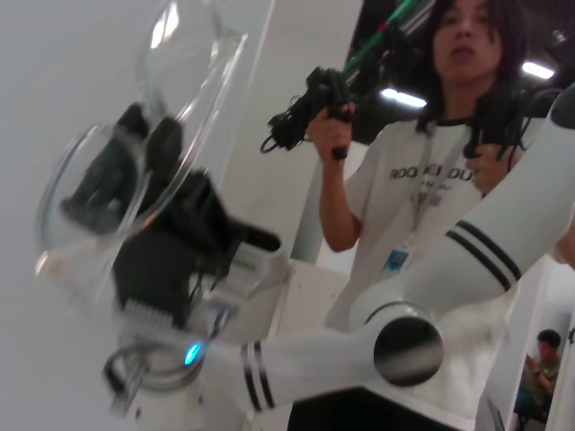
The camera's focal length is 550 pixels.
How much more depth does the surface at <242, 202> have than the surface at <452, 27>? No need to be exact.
Roughly 842 mm
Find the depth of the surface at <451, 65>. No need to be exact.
Roughly 1074 mm
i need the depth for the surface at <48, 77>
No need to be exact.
Roughly 777 mm
